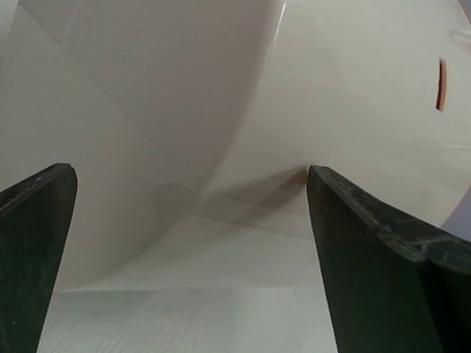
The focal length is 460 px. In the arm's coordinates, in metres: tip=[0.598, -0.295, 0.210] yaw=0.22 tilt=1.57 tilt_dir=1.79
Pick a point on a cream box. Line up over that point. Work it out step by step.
Cream box: at (226, 50)
Spot straight below the gripper: (189, 174)
Offset right in the image ≈ -0.015 m (as if seen from straight overhead; perspective puts the point's pixel right of the landing spot)
Offset up in the image ≈ 0.019 m
Image right, in the arm's axes = (cos(yaw), sin(yaw)) = (cos(0.22), sin(0.22)) = (0.976, 0.218)
Image up, in the arm's axes = (-sin(yaw), cos(yaw)) = (-0.218, 0.976)
Move = offset right * image right + offset up * image up = -0.015 * (0.976, 0.218) + 0.019 * (-0.218, 0.976) = (-0.019, 0.015) m
New position = tip + move = (0.598, -0.295) + (-0.019, 0.015) = (0.579, -0.280) m
Length of the move = sqrt((-0.019)^2 + 0.015^2) = 0.024 m
Lined up before moving (within 0.02 m)? 0.024 >= 0.02, so no
